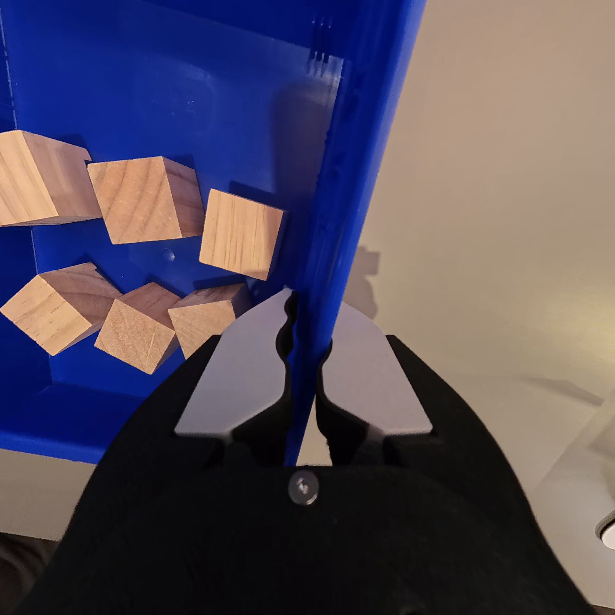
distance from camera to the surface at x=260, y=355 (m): 0.088
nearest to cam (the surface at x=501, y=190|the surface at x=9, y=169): surface at x=9, y=169
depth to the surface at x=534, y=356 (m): 0.206
